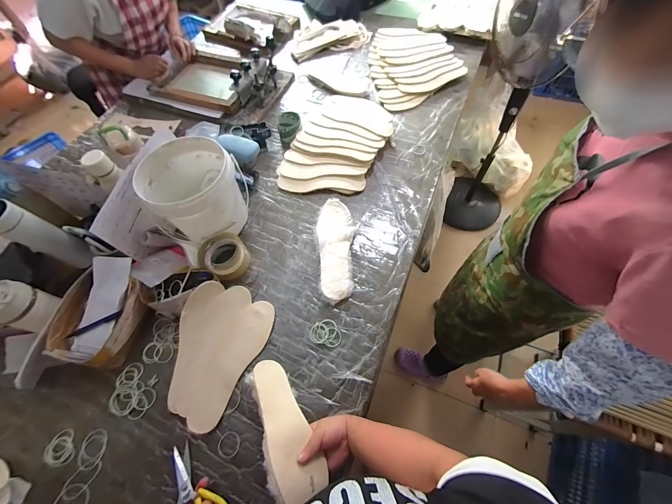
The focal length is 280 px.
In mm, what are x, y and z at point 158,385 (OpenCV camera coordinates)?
(-371, 280, 592)

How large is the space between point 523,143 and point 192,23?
233.0cm

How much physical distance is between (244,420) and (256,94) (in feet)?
3.276

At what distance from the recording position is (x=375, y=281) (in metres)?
0.686

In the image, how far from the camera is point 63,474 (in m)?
0.527

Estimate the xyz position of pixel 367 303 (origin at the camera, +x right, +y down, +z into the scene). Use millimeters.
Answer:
(74, 120, 660)

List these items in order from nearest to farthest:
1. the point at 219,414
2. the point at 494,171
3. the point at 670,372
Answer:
the point at 670,372 < the point at 219,414 < the point at 494,171

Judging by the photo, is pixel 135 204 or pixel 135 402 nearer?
pixel 135 402

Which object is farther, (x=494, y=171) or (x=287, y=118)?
(x=494, y=171)

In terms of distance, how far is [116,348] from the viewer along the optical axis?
583 mm

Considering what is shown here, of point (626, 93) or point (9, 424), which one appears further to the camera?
point (9, 424)

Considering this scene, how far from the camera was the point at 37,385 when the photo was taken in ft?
1.928

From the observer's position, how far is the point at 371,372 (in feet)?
1.904

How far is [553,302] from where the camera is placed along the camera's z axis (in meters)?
0.523

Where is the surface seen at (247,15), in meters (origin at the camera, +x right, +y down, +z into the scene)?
(-0.411, -1.101, 1.316)

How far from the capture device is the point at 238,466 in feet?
1.697

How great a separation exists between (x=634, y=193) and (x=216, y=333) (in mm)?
713

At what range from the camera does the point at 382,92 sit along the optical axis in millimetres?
1023

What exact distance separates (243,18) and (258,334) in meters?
1.462

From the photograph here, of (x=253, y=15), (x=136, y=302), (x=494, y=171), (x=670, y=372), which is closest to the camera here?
(x=670, y=372)

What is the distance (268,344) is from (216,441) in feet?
0.640

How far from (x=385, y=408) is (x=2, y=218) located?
1323 millimetres

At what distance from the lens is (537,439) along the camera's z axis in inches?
44.37
